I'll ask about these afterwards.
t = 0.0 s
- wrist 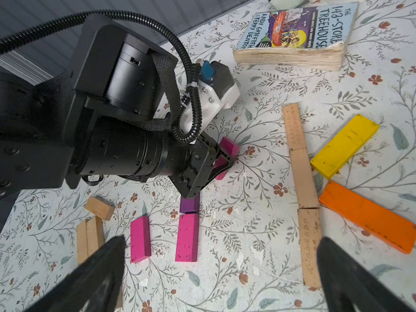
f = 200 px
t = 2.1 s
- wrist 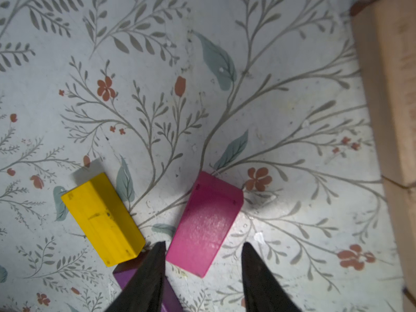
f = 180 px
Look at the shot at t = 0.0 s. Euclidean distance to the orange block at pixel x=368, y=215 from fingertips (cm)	20.8
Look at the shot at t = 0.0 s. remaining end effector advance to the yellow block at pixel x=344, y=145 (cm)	16.8
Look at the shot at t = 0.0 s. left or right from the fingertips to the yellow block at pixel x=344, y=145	right
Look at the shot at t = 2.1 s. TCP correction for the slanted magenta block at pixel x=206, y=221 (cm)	right: 0.0, then up: 0.9
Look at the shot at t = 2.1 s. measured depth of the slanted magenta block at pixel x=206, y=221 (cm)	10.2
